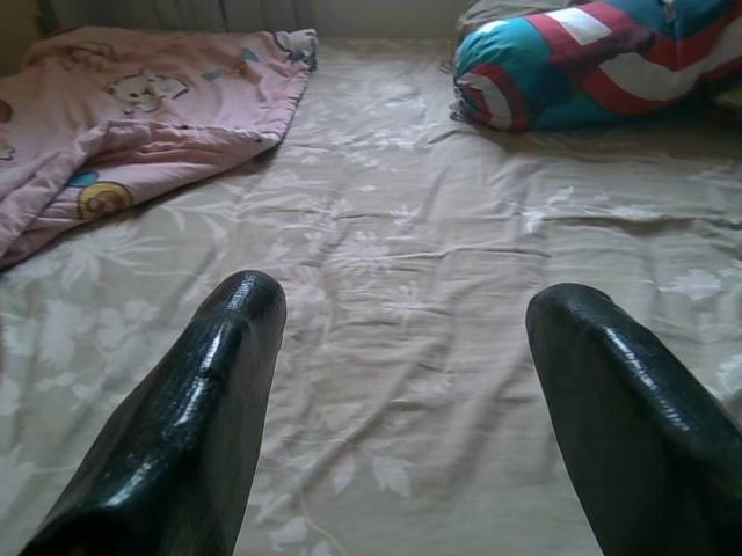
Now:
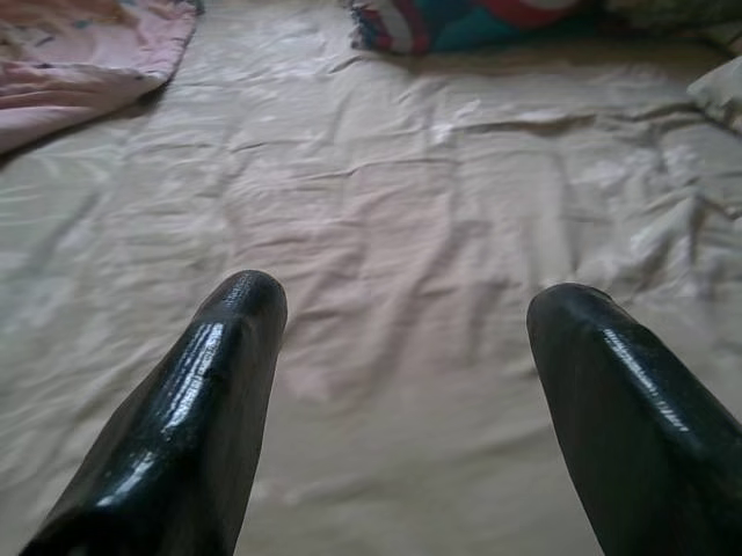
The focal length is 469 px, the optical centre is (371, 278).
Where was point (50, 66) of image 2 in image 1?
[188, 128]
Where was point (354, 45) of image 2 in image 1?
[452, 116]
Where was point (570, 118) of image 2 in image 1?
[666, 219]
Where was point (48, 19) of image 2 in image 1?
[184, 70]
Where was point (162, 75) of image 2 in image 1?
[277, 136]
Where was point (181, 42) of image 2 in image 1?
[294, 101]
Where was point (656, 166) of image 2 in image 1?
out of view
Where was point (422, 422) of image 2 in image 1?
[495, 535]
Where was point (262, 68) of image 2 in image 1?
[366, 133]
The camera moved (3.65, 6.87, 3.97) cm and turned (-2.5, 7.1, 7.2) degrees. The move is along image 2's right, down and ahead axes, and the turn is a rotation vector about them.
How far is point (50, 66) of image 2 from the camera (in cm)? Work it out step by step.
Same point in image 1: (188, 128)
Lens distortion: small
Corrected for the turn = (188, 128) rotated by (2.5, -7.1, -7.2) degrees = (93, 125)
Parallax in y = 125 − 66 = 59 px
Pixels from centre = 125 − 278 = -153 px
Depth = (focal length × move down − pixels from centre × move ahead) / parallax = (469 × 6.87 − (-153) × 3.97) / 59 = (3222.03 − (-607.41)) / 59 = 3829.44 / 59 = 64.9 cm
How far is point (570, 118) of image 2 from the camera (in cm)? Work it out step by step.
Same point in image 1: (666, 219)
Lens distortion: small
Corrected for the turn = (666, 219) rotated by (2.5, -7.1, -7.2) degrees = (582, 172)
Parallax in y = 172 − 118 = 54 px
Pixels from centre = 172 − 278 = -106 px
Depth = (focal length × move down − pixels from centre × move ahead) / parallax = (469 × 6.87 − (-106) × 3.97) / 54 = (3222.03 − (-420.82)) / 54 = 3642.85 / 54 = 67.5 cm
